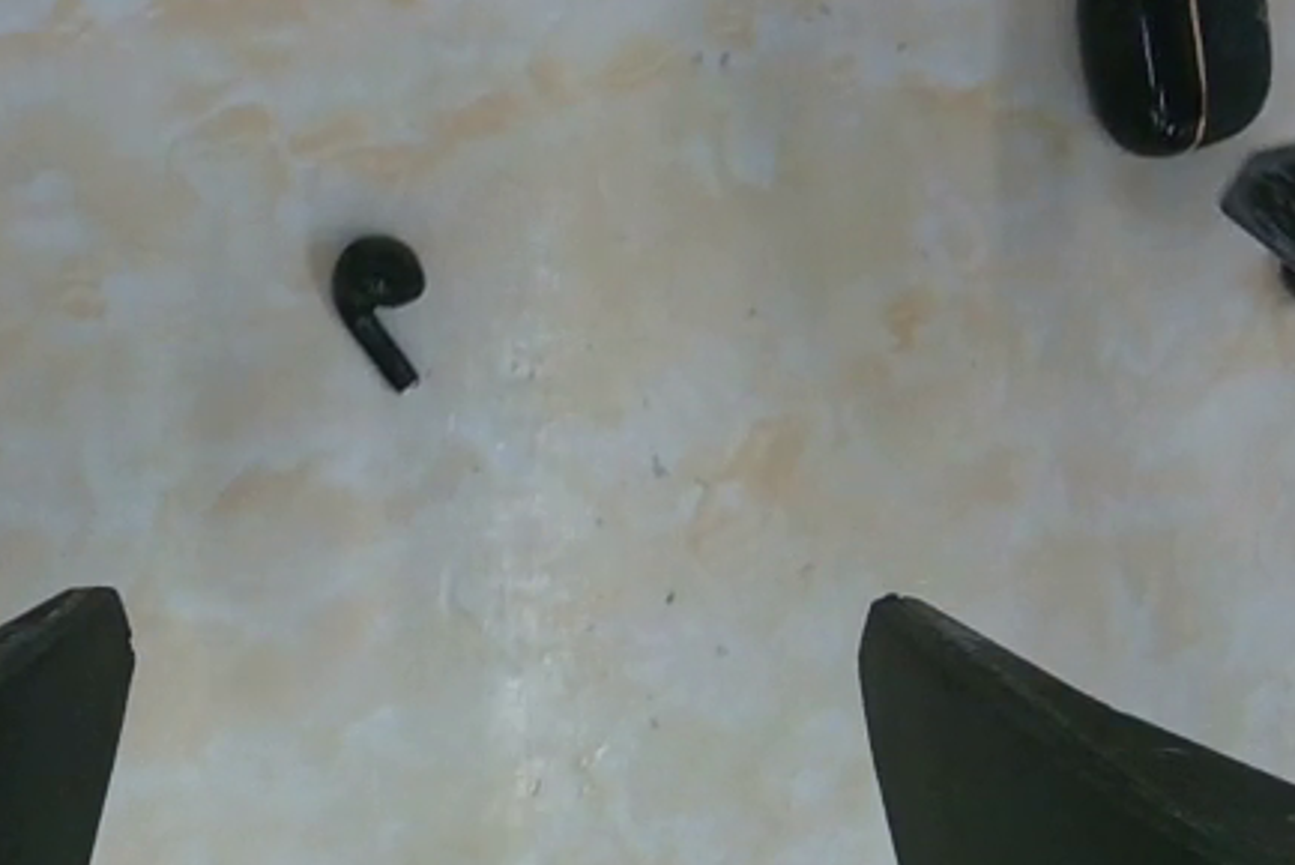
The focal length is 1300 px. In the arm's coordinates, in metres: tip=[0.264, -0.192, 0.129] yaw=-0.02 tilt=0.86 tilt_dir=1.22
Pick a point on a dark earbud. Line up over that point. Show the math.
Dark earbud: at (381, 282)
Where the gripper would land: (277, 522)
Gap right in the image ≈ 0.017 m
Gap up in the image ≈ 0.046 m
Image right, in the arm's axes = (cos(yaw), sin(yaw)) = (cos(-0.02), sin(-0.02)) = (1.000, -0.020)
Image up, in the arm's axes = (-sin(yaw), cos(yaw)) = (0.020, 1.000)
Move = gap right × image right + gap up × image up = 0.017 × (1.000, -0.020) + 0.046 × (0.020, 1.000) = (0.018, 0.046) m
Goal = tip + move = (0.264, -0.192) + (0.018, 0.046) = (0.282, -0.146) m
Distance to move = √(0.018² + 0.046²) = 0.049 m
Already lined up (within 0.02 m)? 0.049 ≥ 0.02, so no
